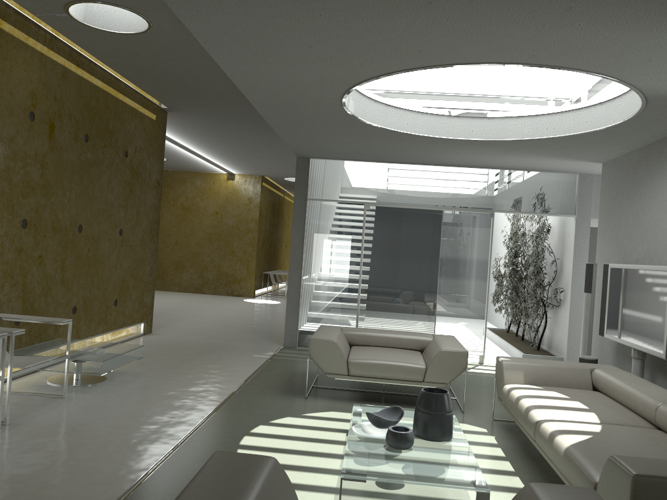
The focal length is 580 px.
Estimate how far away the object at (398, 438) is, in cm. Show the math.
Edge pixels: (385, 437), (414, 437)
Real size ≈ 18.1 cm
Size in pixels = 414 - 385 = 29 px
Depth = focal length * real size / size in pixels = 580 * 18.1 / 29 = 362.0 cm
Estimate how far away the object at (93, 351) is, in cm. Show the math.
Edge pixels: (78, 350), (105, 350)
Real size ≈ 25.6 cm
Size in pixels = 105 - 78 = 27 px
Depth = focal length * real size / size in pixels = 580 * 25.6 / 27 = 549.9 cm
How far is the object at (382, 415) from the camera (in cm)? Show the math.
Edge pixels: (369, 420), (403, 411)
Real size ≈ 24.9 cm
Size in pixels = sqrt((403 - 369)^2 + (420 - 411)^2) = 35 px
Depth = focal length * real size / size in pixels = 580 * 24.9 / 35 = 412.6 cm
